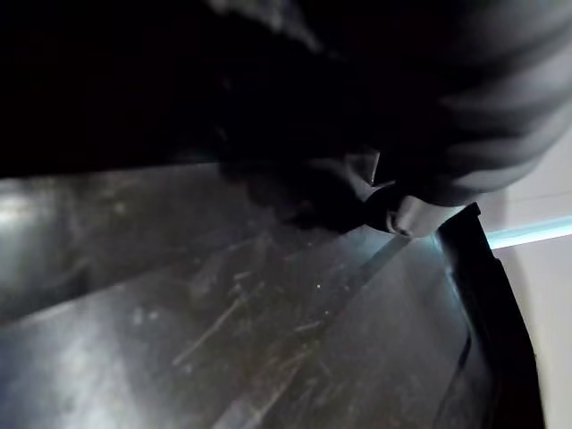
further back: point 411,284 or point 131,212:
point 411,284
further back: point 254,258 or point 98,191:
point 254,258
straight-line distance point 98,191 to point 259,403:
0.064 m
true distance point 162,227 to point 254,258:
0.026 m
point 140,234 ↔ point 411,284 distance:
0.125 m
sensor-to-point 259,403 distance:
0.072 m
